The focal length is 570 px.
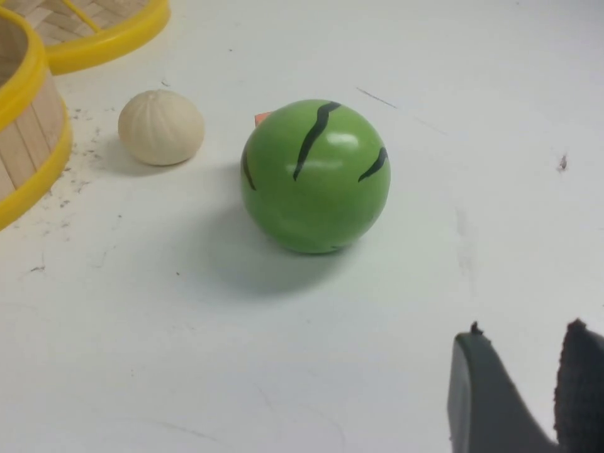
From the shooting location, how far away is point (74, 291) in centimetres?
29.0

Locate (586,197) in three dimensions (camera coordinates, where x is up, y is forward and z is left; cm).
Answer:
(1.6, 33.0, -16.3)

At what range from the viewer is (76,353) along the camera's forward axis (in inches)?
10.30

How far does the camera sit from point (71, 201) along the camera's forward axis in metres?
0.345

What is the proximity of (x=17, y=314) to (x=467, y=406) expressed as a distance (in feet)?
0.835

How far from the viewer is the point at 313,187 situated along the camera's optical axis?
257 millimetres

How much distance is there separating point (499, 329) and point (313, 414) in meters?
0.096

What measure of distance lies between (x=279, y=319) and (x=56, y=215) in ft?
0.512

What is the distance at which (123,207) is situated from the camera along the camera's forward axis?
0.338 m

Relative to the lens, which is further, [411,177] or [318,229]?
[411,177]

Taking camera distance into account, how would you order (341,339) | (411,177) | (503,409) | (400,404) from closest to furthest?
(503,409) → (400,404) → (341,339) → (411,177)

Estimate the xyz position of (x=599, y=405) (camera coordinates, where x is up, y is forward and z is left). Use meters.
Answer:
(-0.028, 0.090, -0.047)

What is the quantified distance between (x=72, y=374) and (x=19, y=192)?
13.0 centimetres

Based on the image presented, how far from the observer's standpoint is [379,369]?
0.822ft

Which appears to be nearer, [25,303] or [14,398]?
[14,398]

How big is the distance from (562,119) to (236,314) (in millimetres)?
262

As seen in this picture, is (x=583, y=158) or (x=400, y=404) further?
(x=583, y=158)

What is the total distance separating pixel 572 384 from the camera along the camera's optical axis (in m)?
0.101

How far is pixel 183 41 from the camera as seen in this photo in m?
0.504

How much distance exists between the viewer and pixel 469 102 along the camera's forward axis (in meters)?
0.410

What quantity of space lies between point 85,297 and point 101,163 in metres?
0.118

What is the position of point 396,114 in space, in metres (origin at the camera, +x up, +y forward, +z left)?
(0.078, 0.402, -0.066)

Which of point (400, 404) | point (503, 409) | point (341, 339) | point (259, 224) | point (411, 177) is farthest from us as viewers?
point (411, 177)
